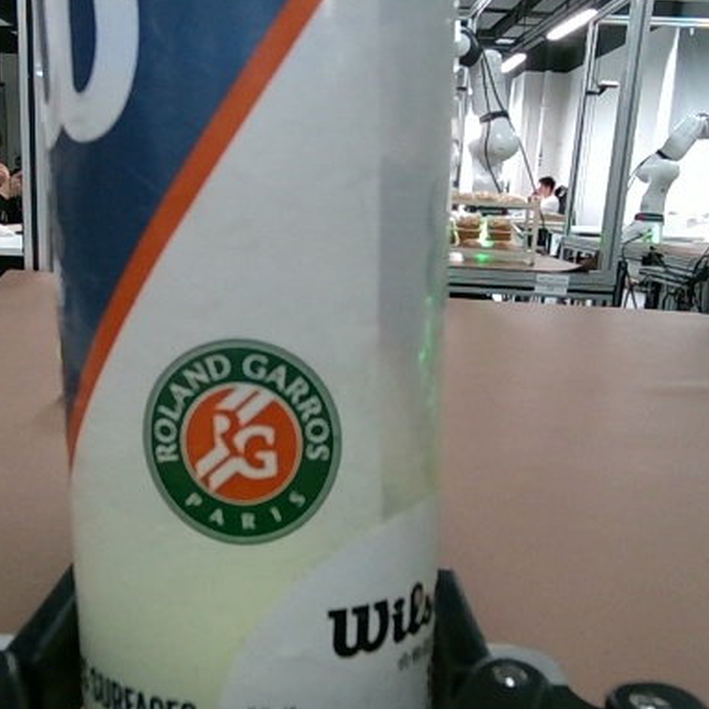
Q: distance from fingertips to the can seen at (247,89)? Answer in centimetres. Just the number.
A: 11.9
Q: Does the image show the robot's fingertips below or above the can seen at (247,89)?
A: below
